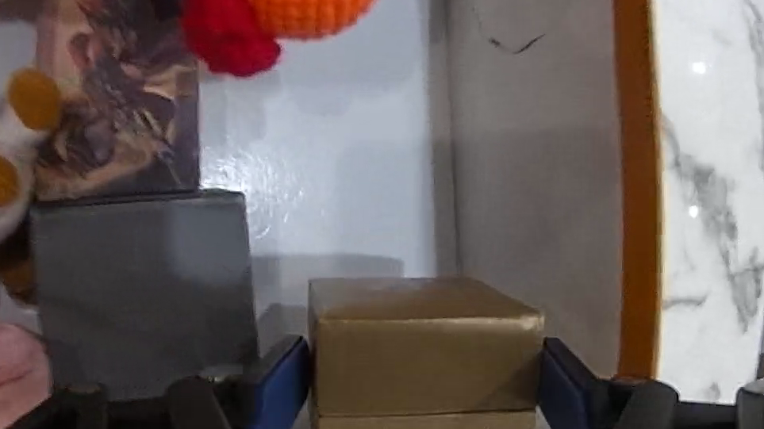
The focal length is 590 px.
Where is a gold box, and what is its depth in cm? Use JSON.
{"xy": [426, 351], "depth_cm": 12.5}
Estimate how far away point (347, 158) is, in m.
0.23
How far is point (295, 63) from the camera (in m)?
0.22
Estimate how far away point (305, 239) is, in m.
0.23
